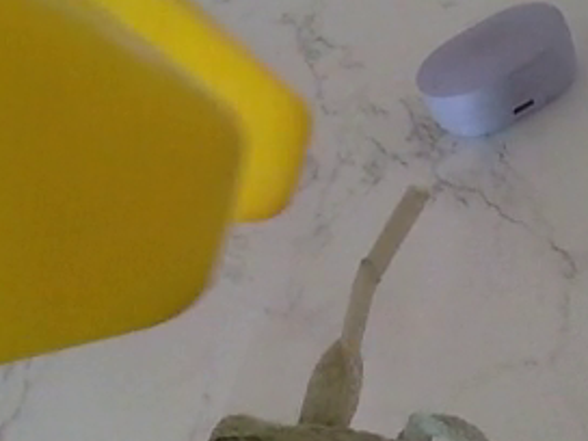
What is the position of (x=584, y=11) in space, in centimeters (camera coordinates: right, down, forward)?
(11.9, -8.5, 34.4)

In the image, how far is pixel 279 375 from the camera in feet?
0.948

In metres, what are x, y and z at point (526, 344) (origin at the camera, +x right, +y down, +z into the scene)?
(0.068, 0.036, 0.248)

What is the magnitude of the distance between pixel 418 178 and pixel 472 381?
9.8 centimetres

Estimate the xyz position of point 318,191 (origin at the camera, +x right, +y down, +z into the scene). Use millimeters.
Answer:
(10, -12, 348)

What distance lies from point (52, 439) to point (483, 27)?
0.226m

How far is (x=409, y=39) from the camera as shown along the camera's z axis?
0.395 metres

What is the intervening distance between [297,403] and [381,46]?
0.636 ft

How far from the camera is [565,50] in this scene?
1.007ft

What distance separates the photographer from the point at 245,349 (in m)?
0.306

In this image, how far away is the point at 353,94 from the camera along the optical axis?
0.387 m

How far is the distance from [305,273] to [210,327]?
0.042 m

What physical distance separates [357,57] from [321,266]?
0.438 feet

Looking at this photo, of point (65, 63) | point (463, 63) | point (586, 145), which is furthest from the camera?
point (463, 63)

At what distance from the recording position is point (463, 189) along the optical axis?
30.7cm

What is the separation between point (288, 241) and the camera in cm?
33.6

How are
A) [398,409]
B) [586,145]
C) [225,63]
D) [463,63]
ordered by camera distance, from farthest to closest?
[463,63], [586,145], [398,409], [225,63]

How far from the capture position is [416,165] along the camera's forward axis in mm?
330

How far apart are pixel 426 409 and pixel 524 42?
139 mm

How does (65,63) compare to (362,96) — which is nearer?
(65,63)

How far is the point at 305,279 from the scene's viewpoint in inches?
12.43

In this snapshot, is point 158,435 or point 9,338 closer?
point 9,338

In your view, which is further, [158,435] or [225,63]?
[158,435]
